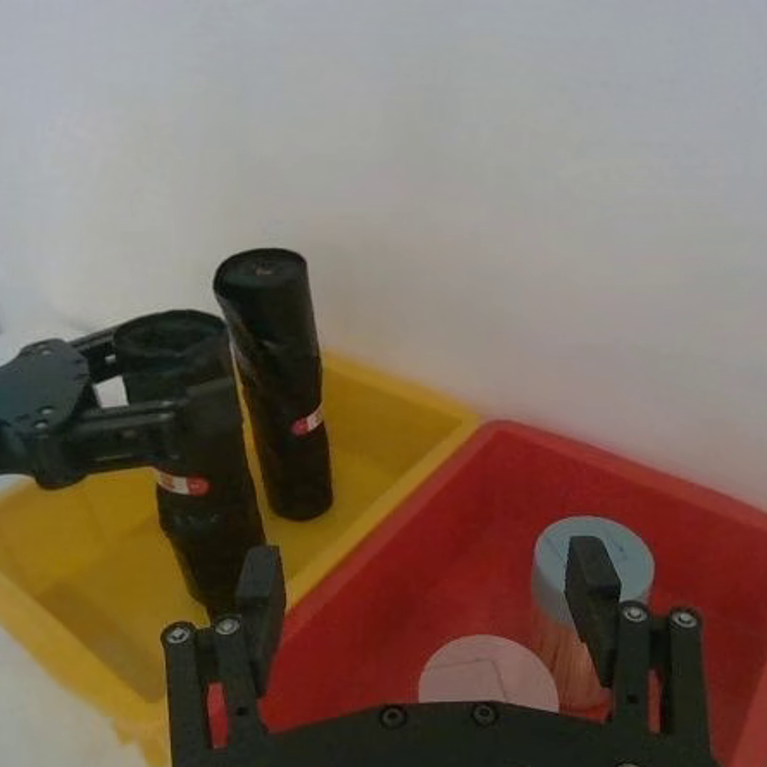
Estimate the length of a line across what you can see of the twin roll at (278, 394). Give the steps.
Physical span ≈ 16.7 cm
Opposite edges: (256, 251), (298, 522)
Span in pixels = √((298 - 256)² + (522 - 251)²) = 274 px
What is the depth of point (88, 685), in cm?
26.4
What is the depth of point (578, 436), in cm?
39.7
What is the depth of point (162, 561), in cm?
40.1
